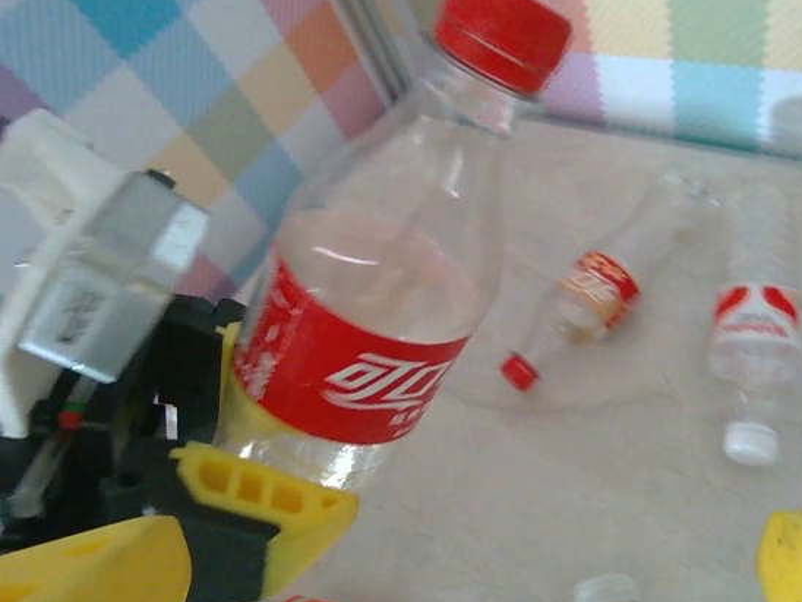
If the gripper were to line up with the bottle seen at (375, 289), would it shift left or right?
Left.
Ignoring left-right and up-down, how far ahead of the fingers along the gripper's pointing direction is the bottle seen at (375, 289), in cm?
6.8 cm.
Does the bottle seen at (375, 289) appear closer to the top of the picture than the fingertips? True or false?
True.
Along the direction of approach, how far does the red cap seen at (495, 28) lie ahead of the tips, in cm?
7.2 cm.
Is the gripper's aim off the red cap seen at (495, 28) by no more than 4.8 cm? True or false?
False.
